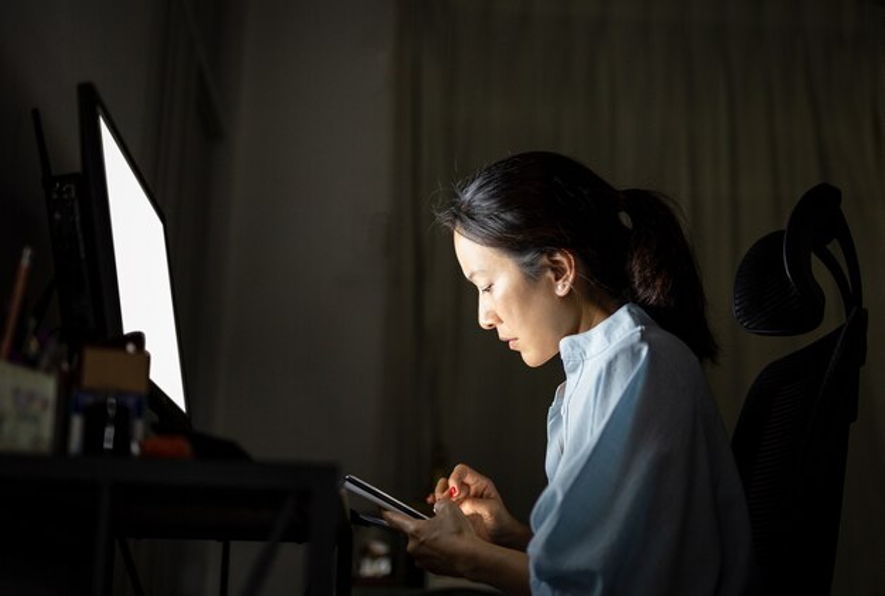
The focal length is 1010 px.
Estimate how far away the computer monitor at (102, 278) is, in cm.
105.9
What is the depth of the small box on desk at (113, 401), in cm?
82.5
